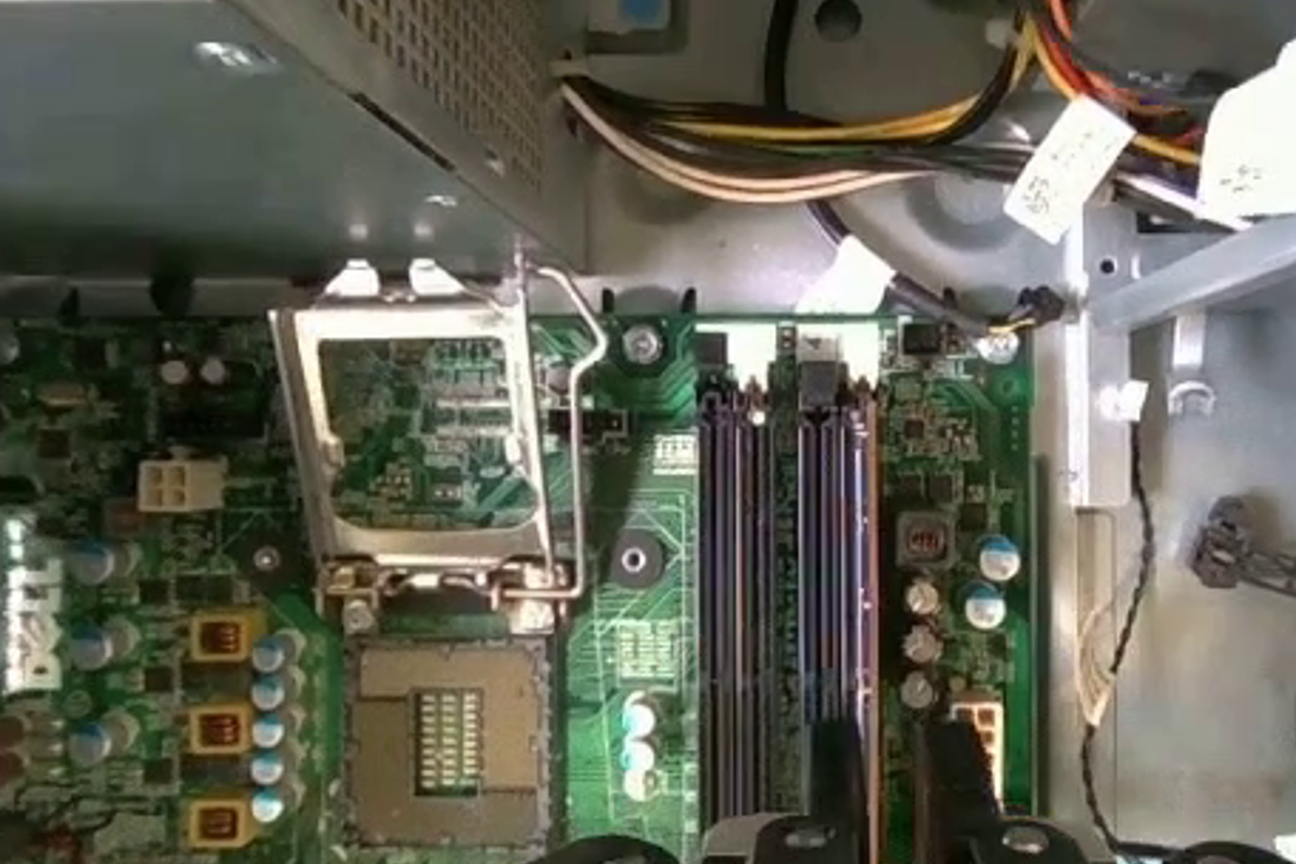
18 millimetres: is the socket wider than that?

Yep.

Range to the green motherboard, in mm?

227 millimetres.

